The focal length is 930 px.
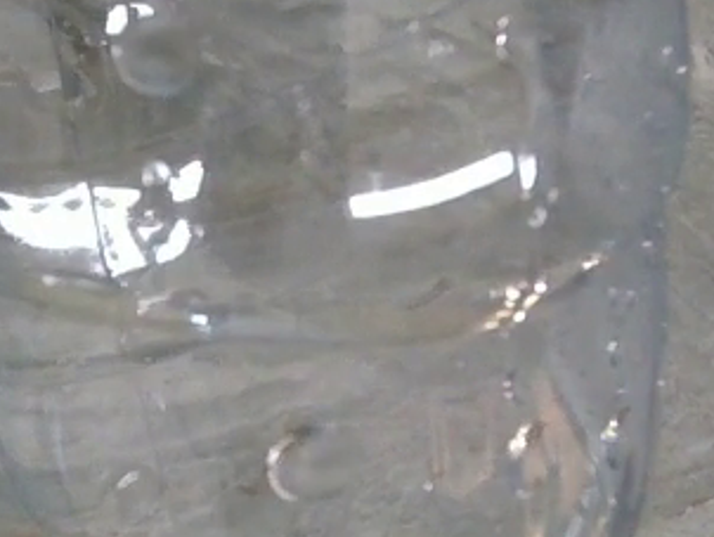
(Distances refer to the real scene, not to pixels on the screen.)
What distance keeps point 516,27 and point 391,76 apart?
0.067 metres

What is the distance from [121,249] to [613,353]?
0.172 metres

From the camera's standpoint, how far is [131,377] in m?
0.201

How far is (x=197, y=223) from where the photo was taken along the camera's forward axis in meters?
0.230

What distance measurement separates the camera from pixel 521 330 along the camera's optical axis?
287 mm

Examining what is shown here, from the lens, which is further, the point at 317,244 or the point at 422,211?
the point at 422,211

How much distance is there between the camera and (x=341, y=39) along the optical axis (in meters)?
0.268

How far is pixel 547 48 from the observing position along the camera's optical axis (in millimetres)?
333

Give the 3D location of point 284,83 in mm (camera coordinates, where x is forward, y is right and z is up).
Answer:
(253, -20, 50)

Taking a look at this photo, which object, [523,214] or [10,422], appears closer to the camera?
[10,422]

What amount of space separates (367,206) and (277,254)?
33mm

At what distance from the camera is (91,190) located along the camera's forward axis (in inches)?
8.69

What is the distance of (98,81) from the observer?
0.229 m

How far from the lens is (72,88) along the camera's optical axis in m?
0.226

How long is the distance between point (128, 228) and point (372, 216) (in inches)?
2.77

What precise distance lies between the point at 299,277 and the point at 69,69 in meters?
0.077

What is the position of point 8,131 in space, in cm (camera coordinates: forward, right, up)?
(21.8, -8.4, 3.3)

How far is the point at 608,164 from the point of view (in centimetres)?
34.4

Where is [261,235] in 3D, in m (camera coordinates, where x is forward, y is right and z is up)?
(0.238, -0.025, 0.008)

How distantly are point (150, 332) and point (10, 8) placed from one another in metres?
0.090

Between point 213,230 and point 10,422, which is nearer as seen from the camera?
point 10,422

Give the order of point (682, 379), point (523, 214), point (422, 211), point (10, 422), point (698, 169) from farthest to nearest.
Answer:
point (698, 169) → point (682, 379) → point (523, 214) → point (422, 211) → point (10, 422)

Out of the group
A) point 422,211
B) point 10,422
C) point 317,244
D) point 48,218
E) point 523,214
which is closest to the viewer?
point 10,422
